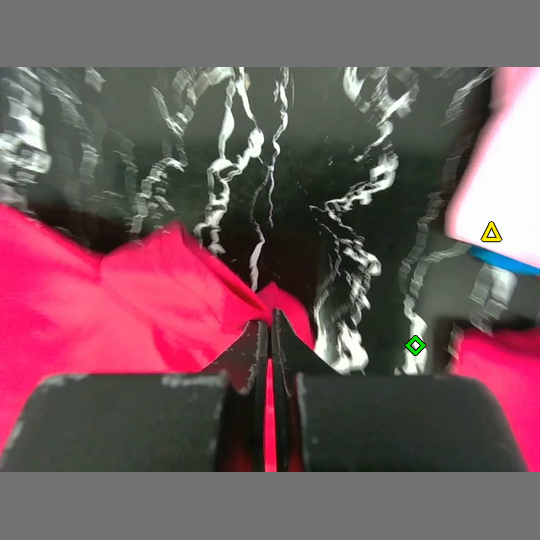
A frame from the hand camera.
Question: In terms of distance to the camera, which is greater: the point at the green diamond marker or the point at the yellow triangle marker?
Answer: the point at the green diamond marker

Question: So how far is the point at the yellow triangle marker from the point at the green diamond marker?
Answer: 11.0 cm

